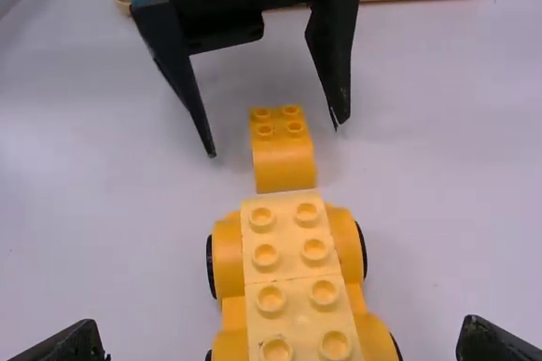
left/right + up/down from the gripper axis to the yellow build at column 300, row 354
A rough figure will do.

6 mm right, 9 mm down

In the picture from the camera on the wrist, what's the up/down difference between the yellow block at column 282, row 144 and the gripper's direction line? A rough figure will do.

17 mm up

Going 200 mm along the direction the fingers point: short of the yellow block at column 282, row 144 still?
A. Yes B. No

B.

Could you estimate how far the yellow build at column 300, row 354 is from the camera?
A. 46 mm B. 68 mm C. 101 mm

C.

